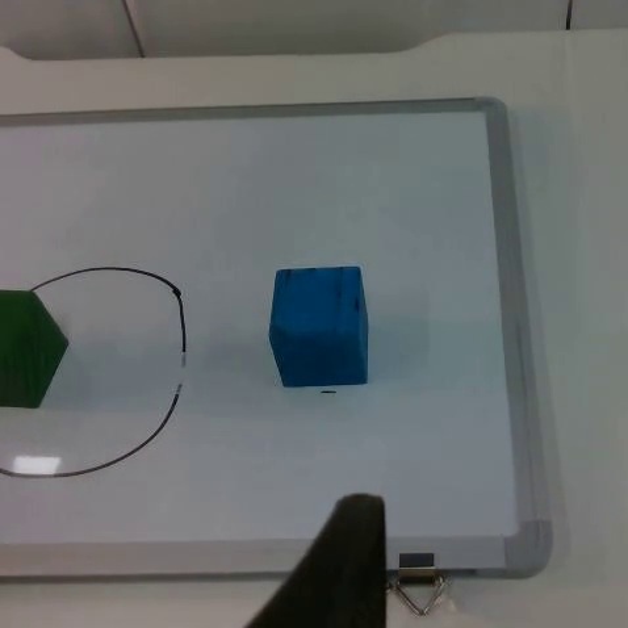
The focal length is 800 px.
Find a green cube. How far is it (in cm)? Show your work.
Position in the image: (33, 344)
Opposite edges: (34, 293), (34, 407)
Size in the image = 407 − 293 = 114 px
Real size ≈ 6.6 cm
Depth = focal length × real size / size in the image = 800 × 6.6 / 114 = 46.3 cm
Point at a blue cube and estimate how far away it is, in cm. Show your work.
Position in the image: (319, 315)
Opposite edges: (316, 268), (320, 385)
Size in the image = √((320 − 316)² + (385 − 268)²) = 117 px
Real size ≈ 6.7 cm
Depth = focal length × real size / size in the image = 800 × 6.7 / 117 = 45.8 cm
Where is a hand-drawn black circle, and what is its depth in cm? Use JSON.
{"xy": [92, 269], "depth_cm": 53.7}
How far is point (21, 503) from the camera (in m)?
0.43
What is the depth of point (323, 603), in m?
0.09
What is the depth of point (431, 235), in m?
0.54
